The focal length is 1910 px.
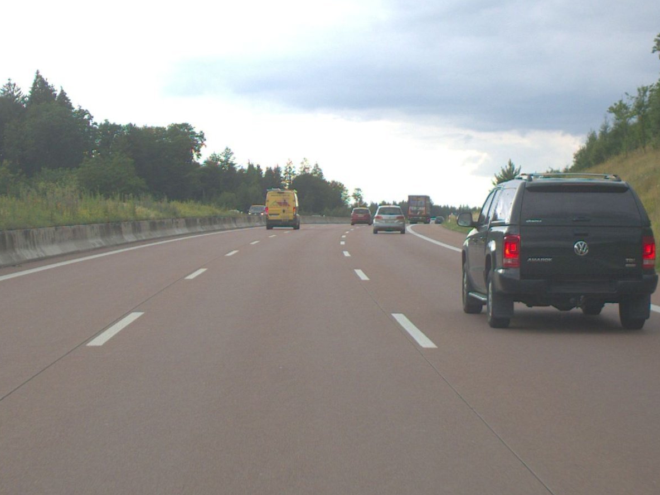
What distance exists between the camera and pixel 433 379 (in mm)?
16333

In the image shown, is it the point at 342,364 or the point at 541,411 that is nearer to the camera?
the point at 541,411

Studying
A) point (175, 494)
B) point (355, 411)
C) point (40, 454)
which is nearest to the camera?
point (175, 494)

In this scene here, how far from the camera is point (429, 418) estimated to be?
1337 cm

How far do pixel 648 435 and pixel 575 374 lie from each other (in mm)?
4383

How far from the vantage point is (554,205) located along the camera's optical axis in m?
20.9

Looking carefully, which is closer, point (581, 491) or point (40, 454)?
point (581, 491)

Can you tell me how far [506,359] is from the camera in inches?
729

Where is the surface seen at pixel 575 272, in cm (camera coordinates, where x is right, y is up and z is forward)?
(266, -27, 2078)

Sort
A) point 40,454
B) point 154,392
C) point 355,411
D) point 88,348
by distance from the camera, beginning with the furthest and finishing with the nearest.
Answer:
point 88,348
point 154,392
point 355,411
point 40,454

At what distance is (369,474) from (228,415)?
3.08 meters

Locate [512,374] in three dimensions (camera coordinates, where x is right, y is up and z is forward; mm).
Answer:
(1606, -1111, 16862)

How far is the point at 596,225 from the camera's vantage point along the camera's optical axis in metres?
20.7

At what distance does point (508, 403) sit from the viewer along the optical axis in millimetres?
14485

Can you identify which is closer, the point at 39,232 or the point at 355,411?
the point at 355,411

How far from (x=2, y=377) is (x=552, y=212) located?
715 cm

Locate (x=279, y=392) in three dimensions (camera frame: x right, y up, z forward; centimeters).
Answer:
(-40, -114, 1513)

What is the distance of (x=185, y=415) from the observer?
1345 centimetres

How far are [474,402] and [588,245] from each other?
6589 mm

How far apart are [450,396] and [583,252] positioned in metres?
6.09

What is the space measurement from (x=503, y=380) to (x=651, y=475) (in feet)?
18.5

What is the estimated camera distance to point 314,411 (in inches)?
543

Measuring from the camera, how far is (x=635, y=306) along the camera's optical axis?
838 inches
